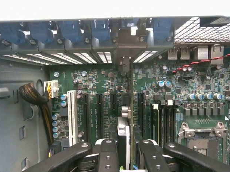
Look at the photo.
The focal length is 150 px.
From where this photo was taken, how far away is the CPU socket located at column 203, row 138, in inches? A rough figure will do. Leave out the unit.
9

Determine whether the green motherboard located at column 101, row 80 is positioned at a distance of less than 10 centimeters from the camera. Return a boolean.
false

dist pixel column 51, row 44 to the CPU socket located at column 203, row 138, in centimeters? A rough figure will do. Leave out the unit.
24

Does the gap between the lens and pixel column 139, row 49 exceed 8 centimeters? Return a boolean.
true

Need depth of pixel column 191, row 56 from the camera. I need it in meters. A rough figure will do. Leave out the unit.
0.21

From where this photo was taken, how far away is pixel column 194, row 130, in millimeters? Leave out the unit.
216

